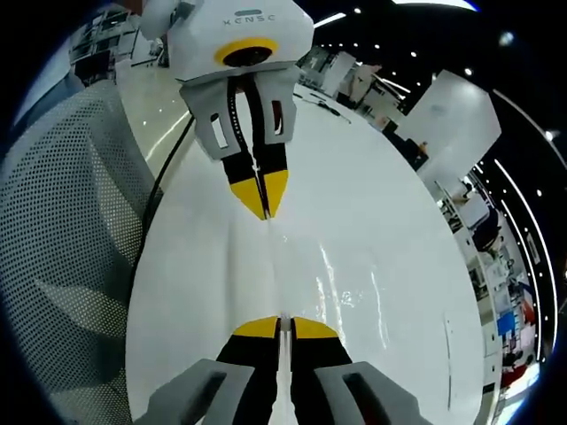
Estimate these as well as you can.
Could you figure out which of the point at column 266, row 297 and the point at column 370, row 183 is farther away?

the point at column 370, row 183

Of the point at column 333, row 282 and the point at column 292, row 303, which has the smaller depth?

the point at column 292, row 303

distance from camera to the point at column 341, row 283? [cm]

23.2cm

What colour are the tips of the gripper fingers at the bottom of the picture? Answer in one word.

Yellow

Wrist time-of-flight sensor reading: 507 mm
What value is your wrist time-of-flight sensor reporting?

507 mm

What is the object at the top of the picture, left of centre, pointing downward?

It is another robotic gripper with a white and grey body.

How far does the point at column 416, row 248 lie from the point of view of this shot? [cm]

39.3cm

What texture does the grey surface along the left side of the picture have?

Perforated mesh with small dots

